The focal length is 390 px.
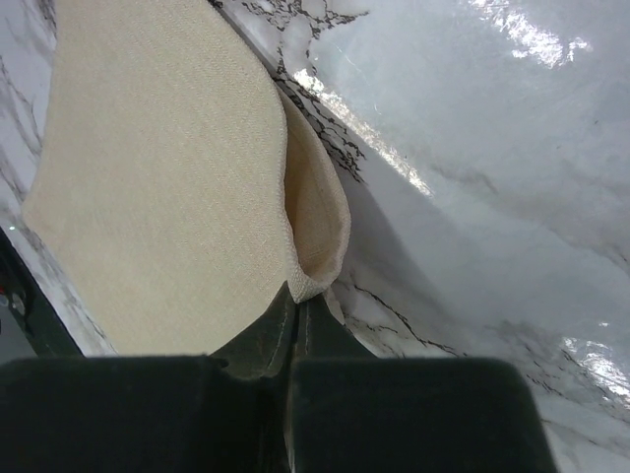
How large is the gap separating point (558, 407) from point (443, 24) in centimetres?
13.3

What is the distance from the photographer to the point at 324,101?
15.0cm

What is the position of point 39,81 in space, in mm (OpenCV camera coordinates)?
(-206, -116, 283)

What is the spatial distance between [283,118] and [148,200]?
119mm

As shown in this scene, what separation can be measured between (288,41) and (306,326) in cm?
11.4

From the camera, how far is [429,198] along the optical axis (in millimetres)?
137

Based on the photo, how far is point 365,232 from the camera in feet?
0.514

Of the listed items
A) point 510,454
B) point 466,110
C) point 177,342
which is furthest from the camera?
point 177,342

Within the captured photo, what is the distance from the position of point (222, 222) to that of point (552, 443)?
0.167 metres

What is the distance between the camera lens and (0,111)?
0.343 m

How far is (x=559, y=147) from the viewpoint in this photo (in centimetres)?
11.0

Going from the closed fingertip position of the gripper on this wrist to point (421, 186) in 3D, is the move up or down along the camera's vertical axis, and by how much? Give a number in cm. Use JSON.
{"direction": "up", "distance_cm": 3.8}

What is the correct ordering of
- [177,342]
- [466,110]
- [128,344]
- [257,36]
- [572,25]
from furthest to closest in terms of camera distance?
[128,344] > [177,342] > [257,36] > [466,110] > [572,25]

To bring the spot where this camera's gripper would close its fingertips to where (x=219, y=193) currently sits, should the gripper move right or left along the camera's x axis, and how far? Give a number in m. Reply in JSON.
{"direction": "left", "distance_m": 0.044}

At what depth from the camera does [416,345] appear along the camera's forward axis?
0.520 ft

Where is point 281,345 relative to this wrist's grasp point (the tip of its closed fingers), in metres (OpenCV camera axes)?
(-0.002, 0.004, -0.064)

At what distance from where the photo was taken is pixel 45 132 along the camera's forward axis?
28.5cm

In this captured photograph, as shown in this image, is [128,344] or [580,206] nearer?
[580,206]

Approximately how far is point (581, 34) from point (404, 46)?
0.163ft

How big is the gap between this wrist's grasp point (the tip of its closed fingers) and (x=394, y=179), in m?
0.054

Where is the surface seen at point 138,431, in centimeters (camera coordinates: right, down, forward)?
(-1.4, 1.5, 3.0)

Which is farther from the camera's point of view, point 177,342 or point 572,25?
point 177,342

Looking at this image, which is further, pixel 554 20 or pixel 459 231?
pixel 459 231

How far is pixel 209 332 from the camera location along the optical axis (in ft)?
0.753

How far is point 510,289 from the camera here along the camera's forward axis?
13.0cm

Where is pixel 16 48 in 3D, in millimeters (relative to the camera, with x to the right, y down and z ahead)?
(-228, -143, 289)

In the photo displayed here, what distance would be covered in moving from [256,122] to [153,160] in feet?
0.281
